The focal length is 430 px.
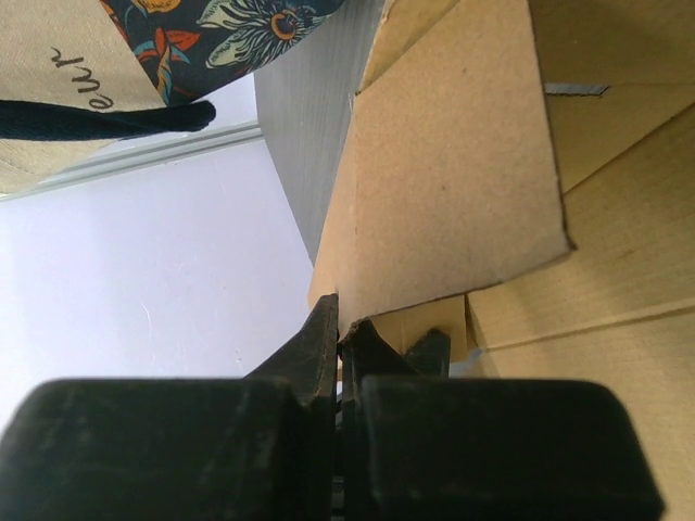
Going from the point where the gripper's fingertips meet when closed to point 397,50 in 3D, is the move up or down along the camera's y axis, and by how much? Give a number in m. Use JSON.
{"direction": "up", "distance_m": 0.056}

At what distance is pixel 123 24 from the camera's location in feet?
0.629

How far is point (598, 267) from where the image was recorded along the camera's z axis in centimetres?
14.9

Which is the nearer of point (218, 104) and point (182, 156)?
point (218, 104)

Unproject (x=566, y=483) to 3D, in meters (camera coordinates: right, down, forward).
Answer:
(0.016, 0.016, 0.030)

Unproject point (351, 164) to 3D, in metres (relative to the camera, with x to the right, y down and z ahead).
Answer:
(0.000, -0.022, 0.097)

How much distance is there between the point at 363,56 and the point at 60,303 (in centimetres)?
68.1

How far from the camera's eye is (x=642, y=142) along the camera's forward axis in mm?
122

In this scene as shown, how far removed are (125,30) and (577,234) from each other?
213 mm

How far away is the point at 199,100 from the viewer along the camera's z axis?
251mm

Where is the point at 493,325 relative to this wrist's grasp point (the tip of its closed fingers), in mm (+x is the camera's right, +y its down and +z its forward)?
(79, 16, 74)

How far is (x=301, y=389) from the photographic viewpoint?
0.246 feet

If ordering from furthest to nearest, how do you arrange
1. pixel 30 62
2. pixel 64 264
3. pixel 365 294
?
pixel 64 264
pixel 30 62
pixel 365 294

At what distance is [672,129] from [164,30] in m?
0.210

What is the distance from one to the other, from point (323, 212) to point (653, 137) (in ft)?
1.435

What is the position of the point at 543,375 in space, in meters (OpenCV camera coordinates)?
(0.090, 0.053, 0.196)

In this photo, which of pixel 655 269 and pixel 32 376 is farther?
pixel 32 376

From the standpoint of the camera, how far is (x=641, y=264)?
0.133 metres

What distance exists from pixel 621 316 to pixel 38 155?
26.8 cm

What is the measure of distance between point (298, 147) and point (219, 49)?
0.341 meters

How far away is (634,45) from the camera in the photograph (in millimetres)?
108

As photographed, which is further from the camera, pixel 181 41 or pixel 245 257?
pixel 245 257

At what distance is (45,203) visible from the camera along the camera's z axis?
2.480ft

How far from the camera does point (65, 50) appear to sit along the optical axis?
0.606 feet

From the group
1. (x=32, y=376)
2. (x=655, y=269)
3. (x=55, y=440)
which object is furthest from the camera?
(x=32, y=376)

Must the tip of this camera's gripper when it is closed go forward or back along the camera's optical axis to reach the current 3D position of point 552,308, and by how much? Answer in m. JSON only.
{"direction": "forward", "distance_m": 0.028}

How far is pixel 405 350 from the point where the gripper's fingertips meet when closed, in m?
0.105
